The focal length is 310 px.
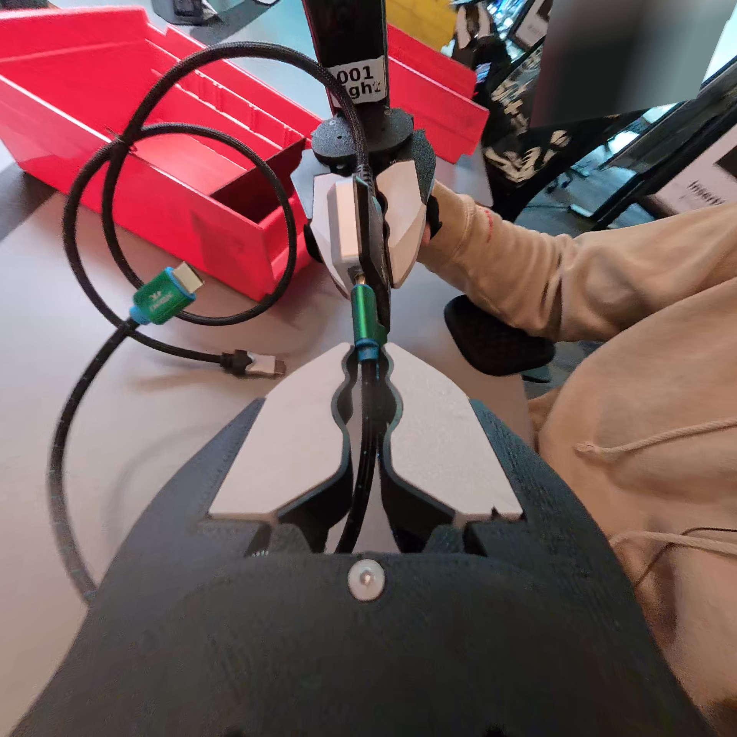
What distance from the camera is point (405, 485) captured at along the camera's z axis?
0.069 m

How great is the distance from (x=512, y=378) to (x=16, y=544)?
47.2 cm

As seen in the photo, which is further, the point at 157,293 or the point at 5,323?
the point at 5,323

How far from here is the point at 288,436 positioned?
0.267 feet

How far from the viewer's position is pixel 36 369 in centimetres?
23.2

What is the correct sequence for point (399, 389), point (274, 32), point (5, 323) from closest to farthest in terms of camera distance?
point (399, 389)
point (5, 323)
point (274, 32)

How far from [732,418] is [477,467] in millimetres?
321

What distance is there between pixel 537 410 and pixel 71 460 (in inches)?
18.76

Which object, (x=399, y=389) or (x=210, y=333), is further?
(x=210, y=333)

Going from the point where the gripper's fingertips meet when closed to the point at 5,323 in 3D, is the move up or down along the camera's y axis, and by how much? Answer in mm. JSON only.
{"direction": "up", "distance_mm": 26}

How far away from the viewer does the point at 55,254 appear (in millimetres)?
280

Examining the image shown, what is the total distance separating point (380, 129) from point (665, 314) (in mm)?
322

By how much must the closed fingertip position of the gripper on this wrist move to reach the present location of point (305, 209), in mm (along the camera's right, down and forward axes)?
(-40, -93, 55)

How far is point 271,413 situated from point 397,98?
2.343 feet

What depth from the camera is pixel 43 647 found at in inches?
6.71

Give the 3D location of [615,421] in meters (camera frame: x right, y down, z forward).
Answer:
(0.252, 0.054, 0.315)

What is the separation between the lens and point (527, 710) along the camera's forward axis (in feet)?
0.125

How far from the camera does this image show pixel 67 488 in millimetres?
206

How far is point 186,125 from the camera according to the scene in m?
0.203

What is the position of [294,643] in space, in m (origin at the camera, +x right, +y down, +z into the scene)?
(-0.010, 0.038, 0.043)

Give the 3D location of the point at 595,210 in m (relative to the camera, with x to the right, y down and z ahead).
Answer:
(2.207, -1.529, 3.001)

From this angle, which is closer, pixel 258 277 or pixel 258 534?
pixel 258 534

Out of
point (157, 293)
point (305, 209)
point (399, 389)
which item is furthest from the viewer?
point (305, 209)

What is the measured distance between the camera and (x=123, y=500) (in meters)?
0.213

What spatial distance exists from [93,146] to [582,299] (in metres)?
0.498

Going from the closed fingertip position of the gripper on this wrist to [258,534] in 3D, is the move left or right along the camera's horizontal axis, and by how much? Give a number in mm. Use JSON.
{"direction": "left", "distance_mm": 21}

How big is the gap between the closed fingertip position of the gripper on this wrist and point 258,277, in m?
0.193
